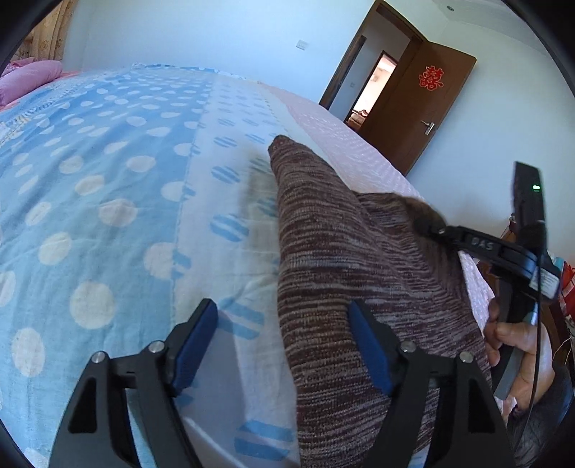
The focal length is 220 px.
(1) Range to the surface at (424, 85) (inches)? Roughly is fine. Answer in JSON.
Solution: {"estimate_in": 58}
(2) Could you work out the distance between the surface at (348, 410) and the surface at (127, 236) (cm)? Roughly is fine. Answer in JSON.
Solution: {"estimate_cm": 15}
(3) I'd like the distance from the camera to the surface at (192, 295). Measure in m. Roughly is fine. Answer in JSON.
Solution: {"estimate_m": 0.11}
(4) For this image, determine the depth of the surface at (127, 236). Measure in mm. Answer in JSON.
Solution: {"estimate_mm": 110}
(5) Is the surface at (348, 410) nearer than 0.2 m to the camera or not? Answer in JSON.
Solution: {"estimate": true}
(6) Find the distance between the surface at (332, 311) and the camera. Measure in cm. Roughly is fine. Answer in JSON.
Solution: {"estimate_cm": 10}
